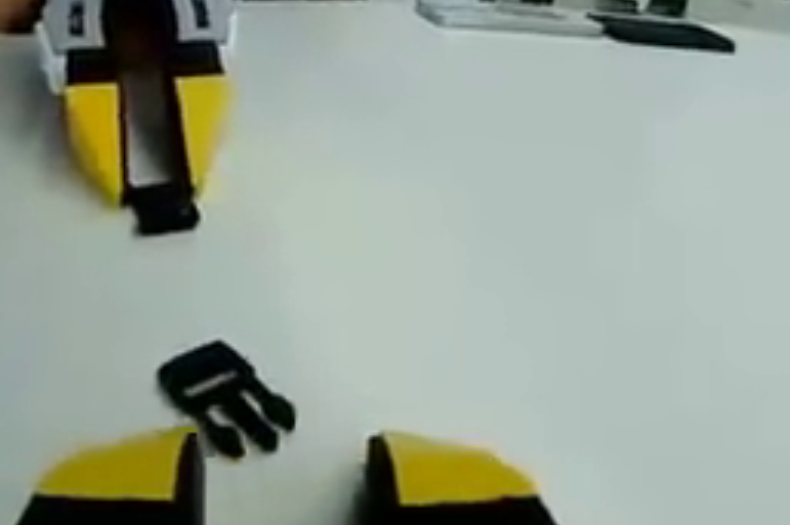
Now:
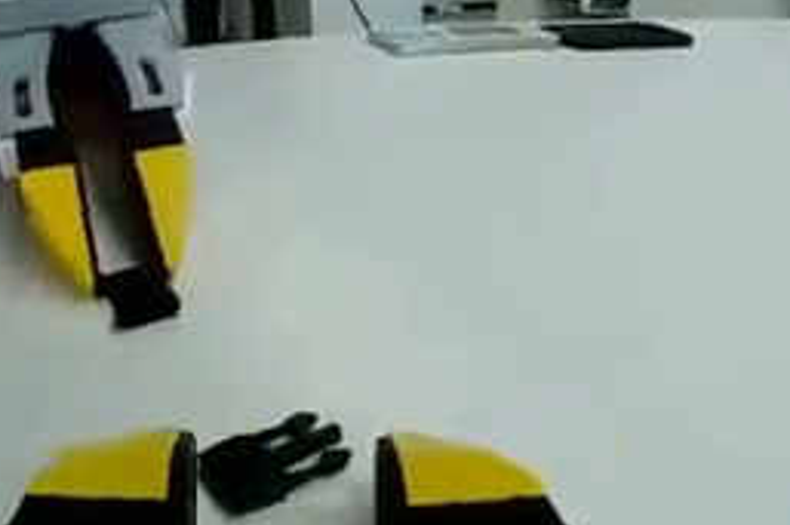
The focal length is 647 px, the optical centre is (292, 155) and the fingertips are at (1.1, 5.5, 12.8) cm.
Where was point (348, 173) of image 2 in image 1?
[385, 124]
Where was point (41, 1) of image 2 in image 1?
out of view
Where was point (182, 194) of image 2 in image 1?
[216, 121]
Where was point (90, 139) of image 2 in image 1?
[135, 67]
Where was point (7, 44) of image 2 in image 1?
out of view
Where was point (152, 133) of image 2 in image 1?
[194, 63]
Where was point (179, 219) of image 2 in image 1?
[210, 142]
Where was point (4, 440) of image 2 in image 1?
[21, 358]
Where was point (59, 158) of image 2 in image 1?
[105, 76]
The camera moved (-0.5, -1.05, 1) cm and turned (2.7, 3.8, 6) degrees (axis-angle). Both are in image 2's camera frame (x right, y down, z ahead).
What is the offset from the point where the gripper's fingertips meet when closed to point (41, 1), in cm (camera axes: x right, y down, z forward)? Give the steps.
Match in image 1: out of view, so can't triangulate
Estimated depth: about 23.7 cm
Right of the camera: about -9.9 cm
Down from the camera: about -6.1 cm
From the fingertips = (right, down, depth) - fingertips = (-9.9, -6.1, 23.7) - (1.1, 5.5, 12.8) = (-11.0, -11.6, 10.9) cm
Between the fingers? no
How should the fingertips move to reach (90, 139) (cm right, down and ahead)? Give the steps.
Match in image 1: (135, 67)
Lens distortion: too large to triangulate
Estimated depth: about 24.9 cm
Right of the camera: about -8.0 cm
Down from the camera: about -0.6 cm
From the fingertips = (right, down, depth) - fingertips = (-8.0, -0.6, 24.9) - (1.1, 5.5, 12.8) = (-9.1, -6.1, 12.1) cm
Between the fingers? no
